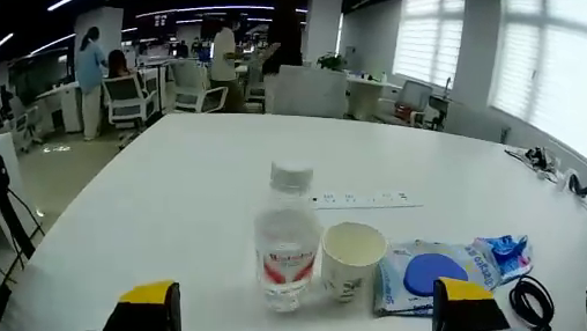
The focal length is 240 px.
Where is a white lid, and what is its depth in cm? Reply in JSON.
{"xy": [290, 176], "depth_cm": 16.9}
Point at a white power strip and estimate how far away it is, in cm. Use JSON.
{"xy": [385, 199], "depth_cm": 47.7}
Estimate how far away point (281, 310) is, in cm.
24.1
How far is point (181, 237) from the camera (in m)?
0.320
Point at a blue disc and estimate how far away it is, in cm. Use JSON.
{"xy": [429, 266], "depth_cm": 30.3}
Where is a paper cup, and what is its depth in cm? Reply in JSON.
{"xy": [354, 248], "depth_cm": 26.0}
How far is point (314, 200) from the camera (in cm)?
44.8
